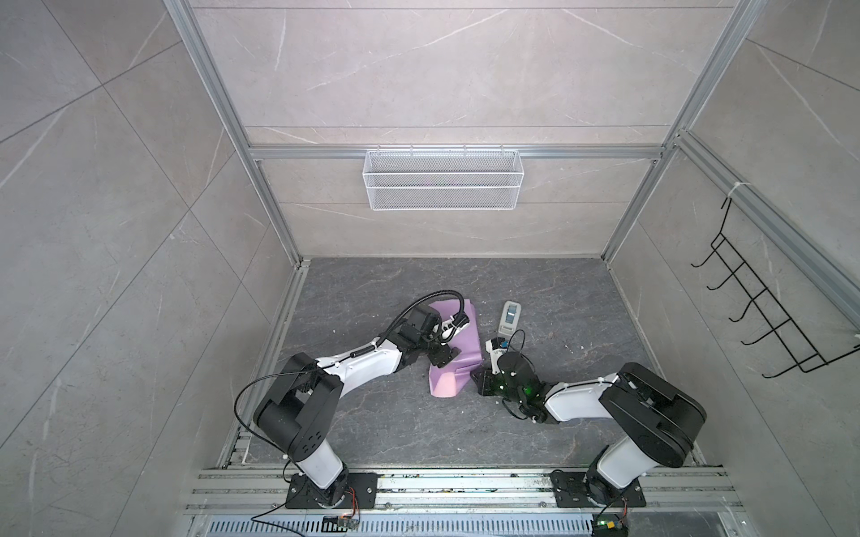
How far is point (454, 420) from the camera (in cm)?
85.5
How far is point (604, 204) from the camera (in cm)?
109.5
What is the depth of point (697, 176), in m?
0.848
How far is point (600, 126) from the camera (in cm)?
89.1
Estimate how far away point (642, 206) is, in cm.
106.3
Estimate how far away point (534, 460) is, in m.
0.797
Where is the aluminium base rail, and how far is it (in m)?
(410, 500), 0.741 m
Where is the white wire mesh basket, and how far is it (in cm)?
(492, 182), 90.3 cm
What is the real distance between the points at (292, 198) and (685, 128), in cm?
116.6
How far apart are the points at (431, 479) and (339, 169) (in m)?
0.887
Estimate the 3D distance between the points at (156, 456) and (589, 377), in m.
1.040
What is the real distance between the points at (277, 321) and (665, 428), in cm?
108.6
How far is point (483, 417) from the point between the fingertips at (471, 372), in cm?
11.9
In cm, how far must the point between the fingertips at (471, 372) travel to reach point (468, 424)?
13.4
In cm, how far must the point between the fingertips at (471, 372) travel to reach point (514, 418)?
16.9
